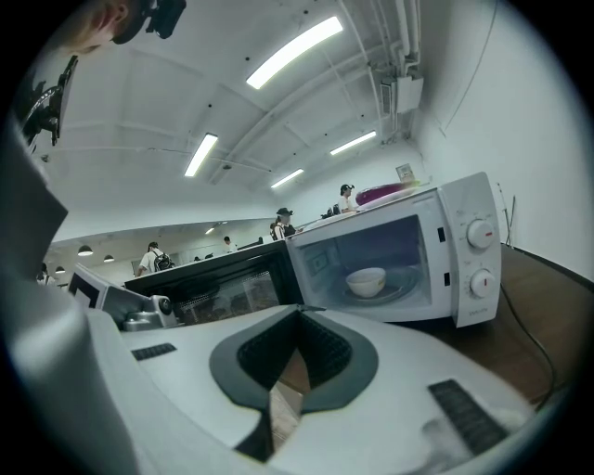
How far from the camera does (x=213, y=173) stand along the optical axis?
3367 mm

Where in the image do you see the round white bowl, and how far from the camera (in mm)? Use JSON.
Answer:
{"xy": [366, 281], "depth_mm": 313}

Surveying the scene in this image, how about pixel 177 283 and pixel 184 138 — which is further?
pixel 184 138

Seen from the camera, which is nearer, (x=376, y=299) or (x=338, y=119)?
(x=376, y=299)

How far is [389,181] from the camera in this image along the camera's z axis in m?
3.498

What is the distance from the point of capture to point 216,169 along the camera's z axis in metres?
3.279

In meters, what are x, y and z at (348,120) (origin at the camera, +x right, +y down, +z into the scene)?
(1.215, -2.879, 2.757)

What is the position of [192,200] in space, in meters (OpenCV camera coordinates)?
(-2.970, -1.006, 3.297)

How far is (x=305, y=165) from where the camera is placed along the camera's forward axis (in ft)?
13.981

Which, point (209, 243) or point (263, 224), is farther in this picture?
point (263, 224)

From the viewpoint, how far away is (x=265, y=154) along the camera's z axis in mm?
3496

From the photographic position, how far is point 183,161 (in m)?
2.530

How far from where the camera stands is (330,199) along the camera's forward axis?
4401 mm

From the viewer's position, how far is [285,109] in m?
2.255

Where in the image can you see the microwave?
(465, 250)

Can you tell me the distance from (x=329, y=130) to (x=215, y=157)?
2.969 metres

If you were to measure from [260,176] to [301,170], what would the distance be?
140.6 cm

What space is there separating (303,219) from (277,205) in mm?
1275

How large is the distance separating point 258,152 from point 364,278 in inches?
157.97
